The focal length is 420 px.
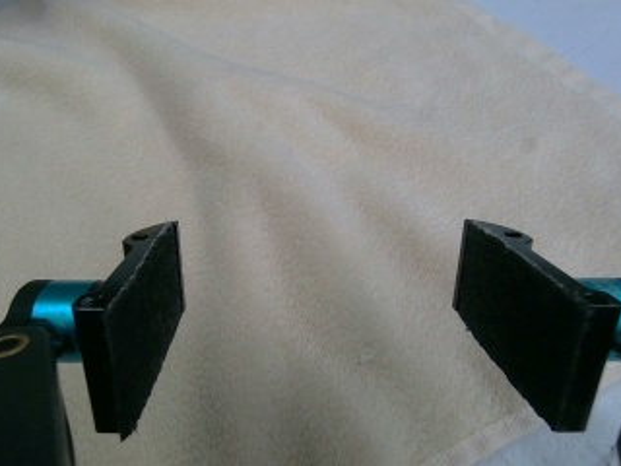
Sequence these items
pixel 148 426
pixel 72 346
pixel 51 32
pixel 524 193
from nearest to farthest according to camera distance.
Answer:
pixel 72 346, pixel 148 426, pixel 524 193, pixel 51 32

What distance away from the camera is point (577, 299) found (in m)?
0.07

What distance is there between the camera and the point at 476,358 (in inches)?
5.55

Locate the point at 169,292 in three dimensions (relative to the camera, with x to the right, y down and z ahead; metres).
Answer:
(-0.031, 0.013, 0.092)

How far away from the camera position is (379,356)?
0.14 metres

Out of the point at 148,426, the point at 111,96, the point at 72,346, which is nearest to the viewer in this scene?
the point at 72,346

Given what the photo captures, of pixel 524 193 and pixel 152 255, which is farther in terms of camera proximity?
pixel 524 193

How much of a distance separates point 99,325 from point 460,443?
0.11 metres

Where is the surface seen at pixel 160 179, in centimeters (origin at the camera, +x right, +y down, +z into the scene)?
(-6.6, -2.3, 18.1)

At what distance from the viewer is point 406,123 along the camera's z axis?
199 mm

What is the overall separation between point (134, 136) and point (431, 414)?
170 millimetres

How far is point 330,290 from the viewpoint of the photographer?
15.2 centimetres

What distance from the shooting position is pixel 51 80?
0.722ft

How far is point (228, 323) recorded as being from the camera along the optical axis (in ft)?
0.48

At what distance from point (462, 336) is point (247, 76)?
159 millimetres

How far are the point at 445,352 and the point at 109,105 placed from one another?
0.630 feet

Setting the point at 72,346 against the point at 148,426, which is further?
the point at 148,426

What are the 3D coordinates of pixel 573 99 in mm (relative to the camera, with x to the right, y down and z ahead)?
(123, -63, 208)

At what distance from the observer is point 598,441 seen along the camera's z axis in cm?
13.0

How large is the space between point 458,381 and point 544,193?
0.291 ft

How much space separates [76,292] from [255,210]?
103 millimetres

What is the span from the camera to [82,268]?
157 millimetres

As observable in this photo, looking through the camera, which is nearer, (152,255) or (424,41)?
(152,255)
